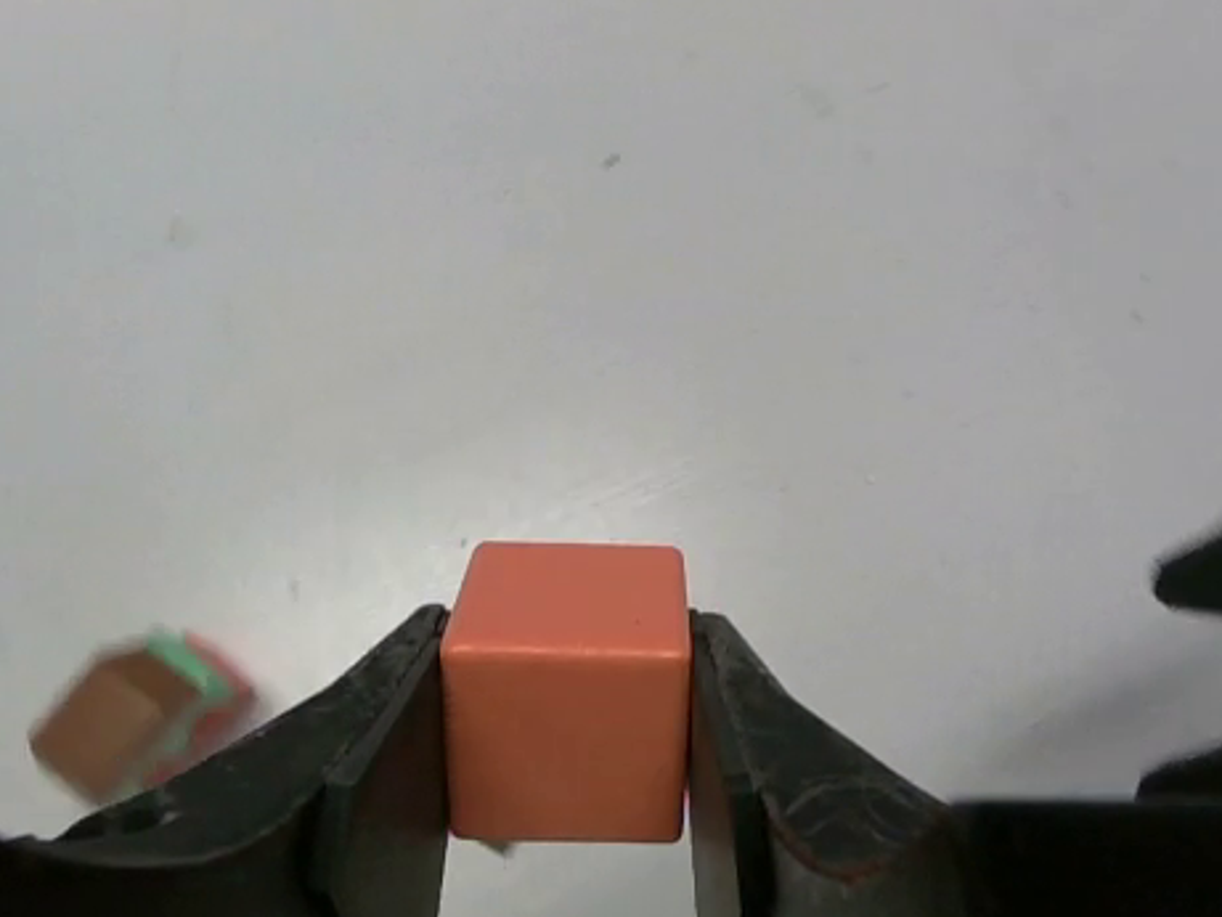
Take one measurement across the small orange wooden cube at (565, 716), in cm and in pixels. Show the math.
Physical size ≈ 3.8 cm
Opposite edges: (565, 544), (565, 838)
Size in the image = 838 - 544 = 294 px
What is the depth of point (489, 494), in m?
0.454
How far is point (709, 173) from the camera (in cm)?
50.3
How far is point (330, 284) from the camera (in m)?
0.471
